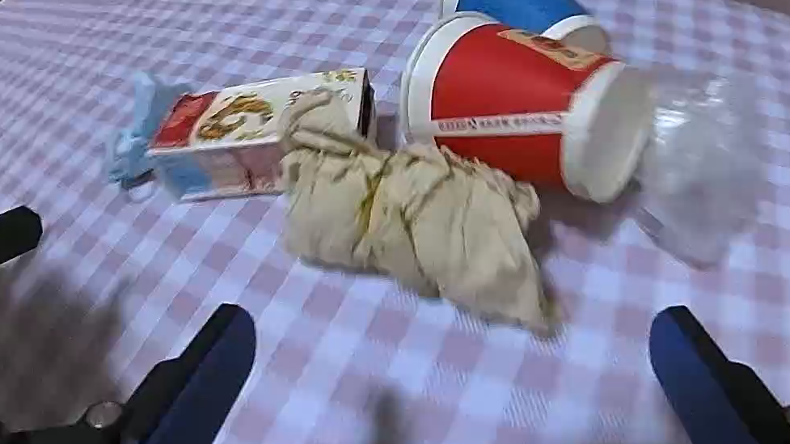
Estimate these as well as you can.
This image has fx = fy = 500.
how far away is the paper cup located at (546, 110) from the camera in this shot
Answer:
Depth: 16.4 cm.
